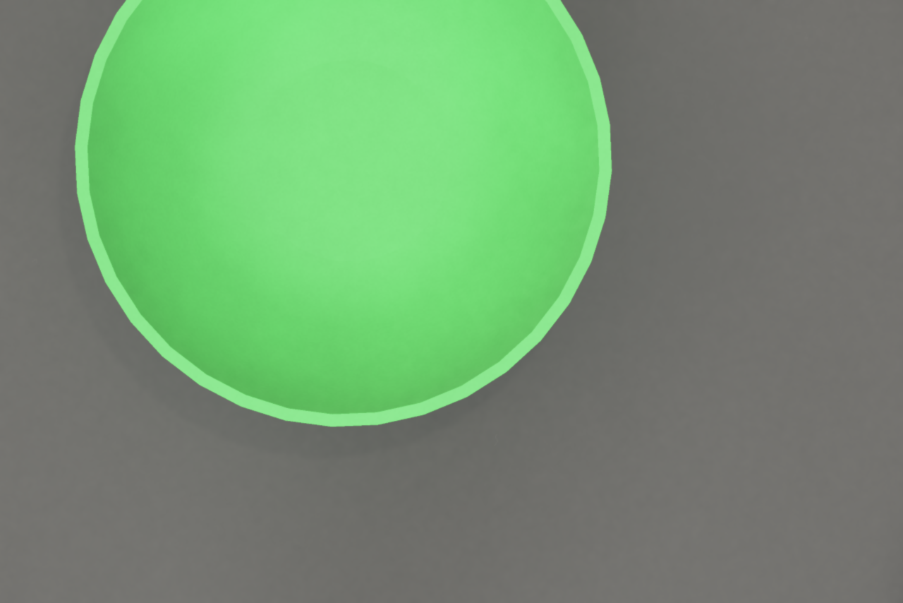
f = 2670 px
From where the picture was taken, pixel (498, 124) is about six hundred ninety-one millimetres away.
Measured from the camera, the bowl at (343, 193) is six hundred ninety-six millimetres away.
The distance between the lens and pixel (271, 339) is six hundred eighty-three millimetres.
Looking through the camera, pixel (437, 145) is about six hundred ninety-six millimetres away.
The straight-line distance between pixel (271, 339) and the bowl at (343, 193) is forty-four millimetres.
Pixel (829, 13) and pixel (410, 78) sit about one hundred eleven millimetres from each other.
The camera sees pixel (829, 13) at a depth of six hundred ninety-nine millimetres.
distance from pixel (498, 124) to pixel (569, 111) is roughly twenty-nine millimetres
